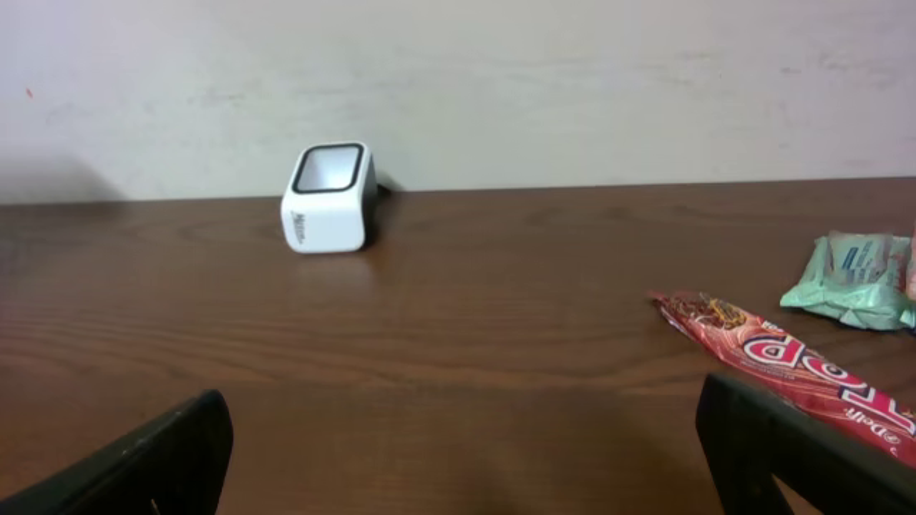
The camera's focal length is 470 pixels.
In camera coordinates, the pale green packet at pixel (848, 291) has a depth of 33.2 centimeters.
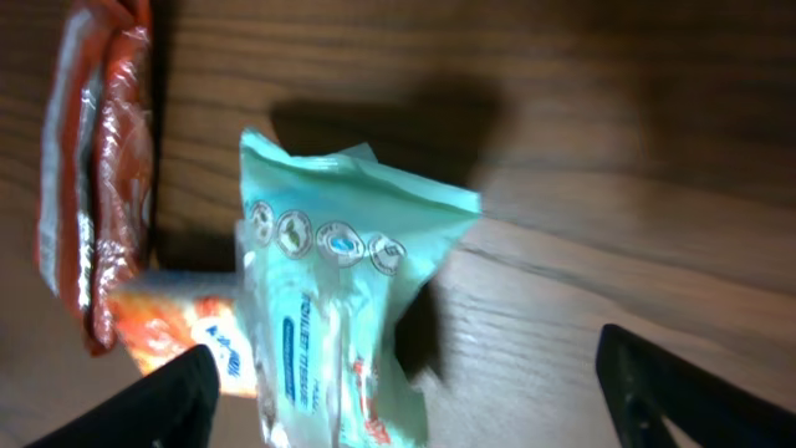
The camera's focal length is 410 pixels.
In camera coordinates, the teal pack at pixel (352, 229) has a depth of 11.2 centimeters.
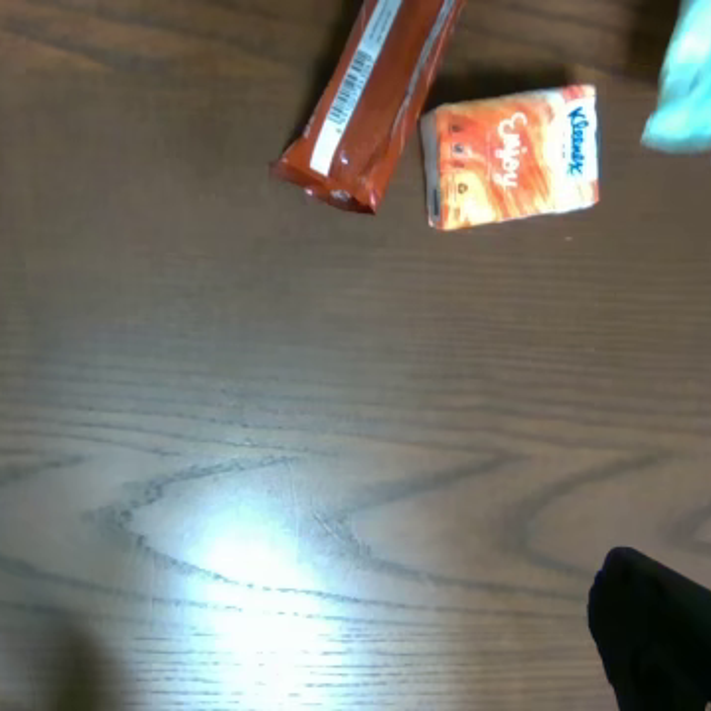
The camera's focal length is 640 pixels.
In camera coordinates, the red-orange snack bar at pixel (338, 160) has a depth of 28.3 centimeters.
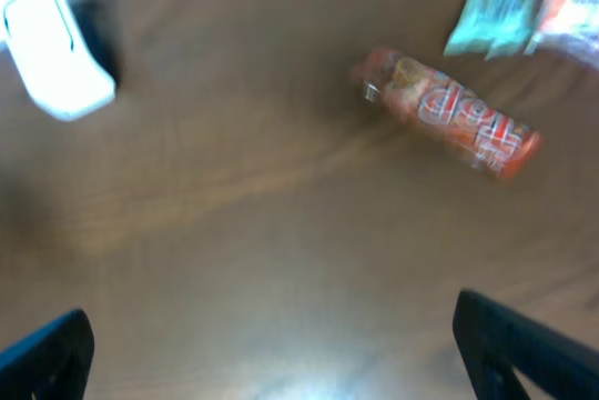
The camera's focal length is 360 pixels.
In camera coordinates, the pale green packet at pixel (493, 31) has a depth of 32.8 centimeters.
